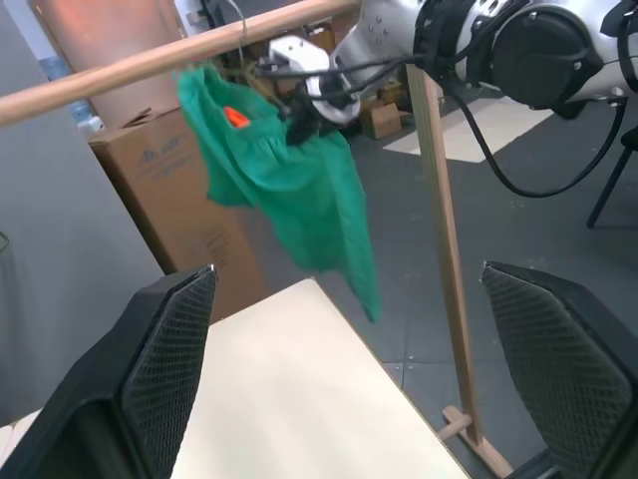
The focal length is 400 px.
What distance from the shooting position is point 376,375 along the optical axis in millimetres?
399

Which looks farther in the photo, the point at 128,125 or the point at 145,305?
the point at 128,125

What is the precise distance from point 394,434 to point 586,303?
0.31 metres

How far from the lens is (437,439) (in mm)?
331

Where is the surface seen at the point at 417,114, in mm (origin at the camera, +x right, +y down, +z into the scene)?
(142, -185, 575)

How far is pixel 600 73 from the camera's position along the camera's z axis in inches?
8.14

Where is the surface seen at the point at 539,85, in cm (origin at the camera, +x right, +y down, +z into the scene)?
(12.6, -8.9, 22.3)

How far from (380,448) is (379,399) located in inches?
1.89

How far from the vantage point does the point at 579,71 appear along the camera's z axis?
0.21 meters

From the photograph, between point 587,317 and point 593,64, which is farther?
point 593,64

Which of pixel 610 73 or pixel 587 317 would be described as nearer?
pixel 587 317

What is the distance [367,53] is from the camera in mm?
333

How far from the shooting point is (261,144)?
1.301ft

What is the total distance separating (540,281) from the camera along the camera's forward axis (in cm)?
8.1

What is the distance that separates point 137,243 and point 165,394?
3.291 ft

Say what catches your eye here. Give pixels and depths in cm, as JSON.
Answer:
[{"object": "teal-green shorts", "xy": [290, 170], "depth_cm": 41.3}, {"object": "wooden rail", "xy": [119, 70], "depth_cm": 36.9}]

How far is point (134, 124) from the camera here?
1139mm

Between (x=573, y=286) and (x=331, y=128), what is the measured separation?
1.073 feet
